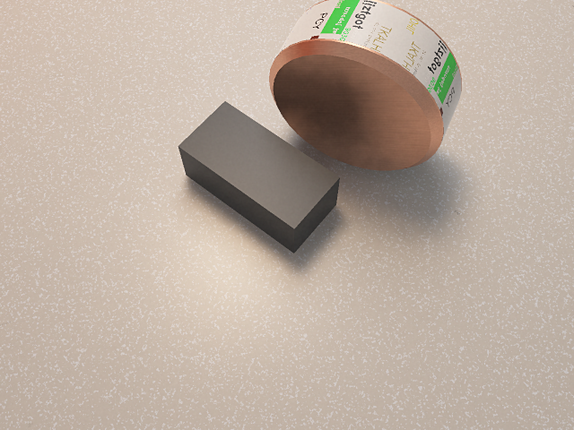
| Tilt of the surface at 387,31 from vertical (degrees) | 83 |
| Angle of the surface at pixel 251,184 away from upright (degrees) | 90 |
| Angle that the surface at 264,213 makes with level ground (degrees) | 89 |
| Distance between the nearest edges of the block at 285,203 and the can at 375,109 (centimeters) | 1.1 |
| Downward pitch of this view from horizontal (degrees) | 63 |
